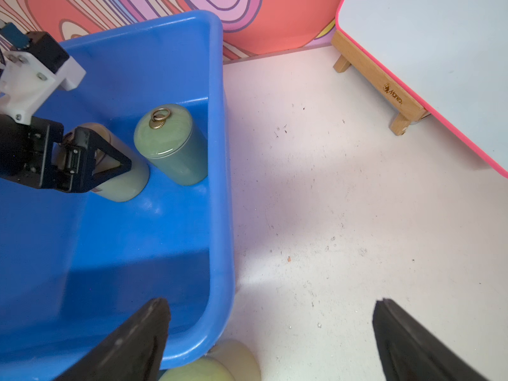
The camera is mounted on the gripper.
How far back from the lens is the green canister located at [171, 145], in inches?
10.7 in
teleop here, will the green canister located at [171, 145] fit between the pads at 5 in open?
Yes
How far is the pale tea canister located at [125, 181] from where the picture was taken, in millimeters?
324 mm
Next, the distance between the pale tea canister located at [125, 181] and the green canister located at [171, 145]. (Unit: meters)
0.116 m
